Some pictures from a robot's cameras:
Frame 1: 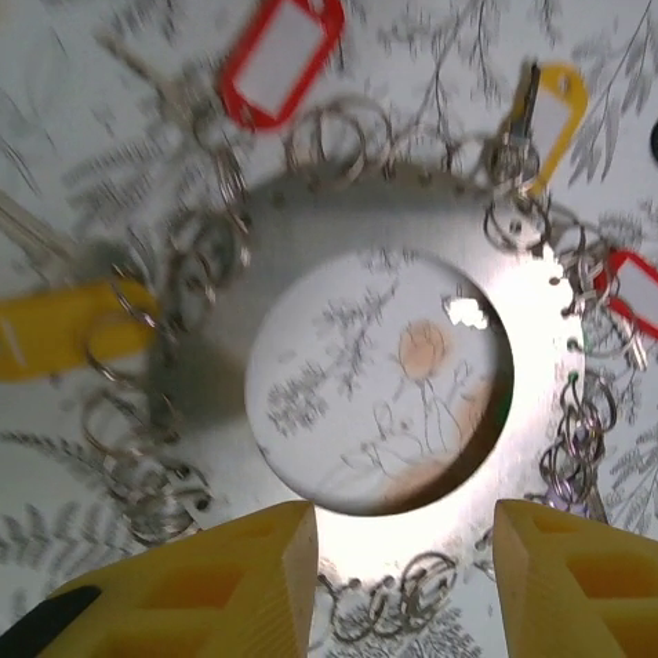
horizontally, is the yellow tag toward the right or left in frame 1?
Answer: Right
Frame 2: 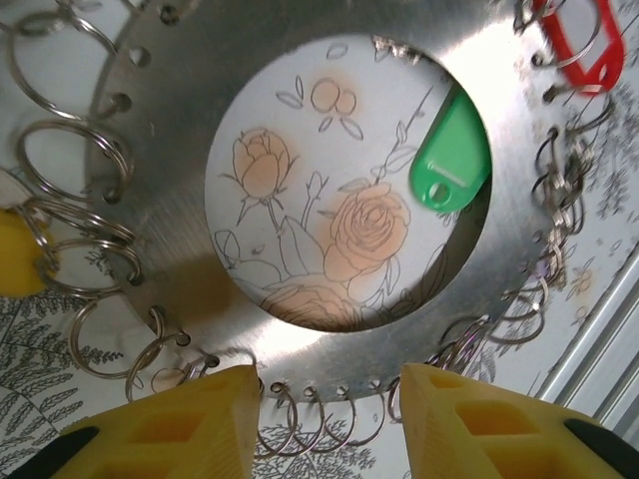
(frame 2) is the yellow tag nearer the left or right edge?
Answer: Left
